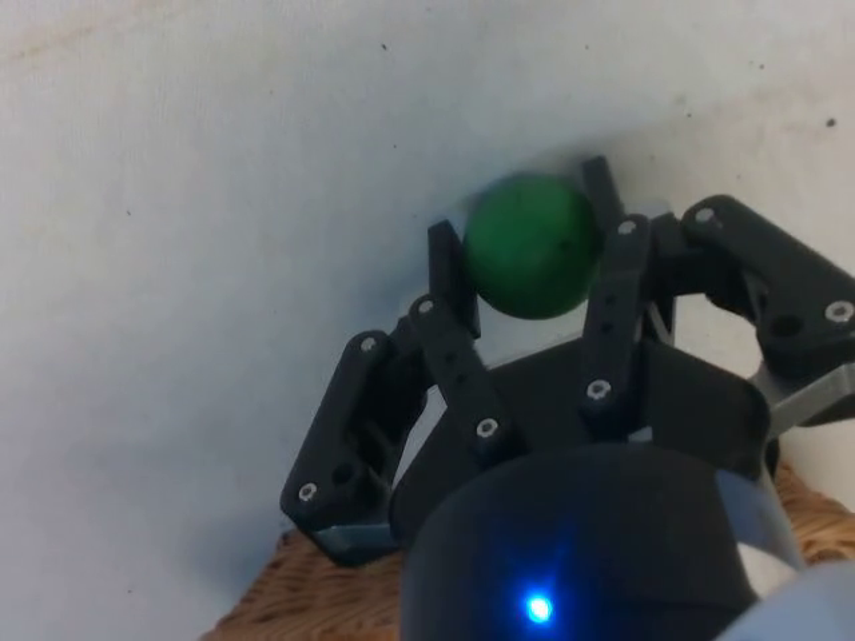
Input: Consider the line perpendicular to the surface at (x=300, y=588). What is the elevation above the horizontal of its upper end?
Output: 23°
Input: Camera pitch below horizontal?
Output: 46°
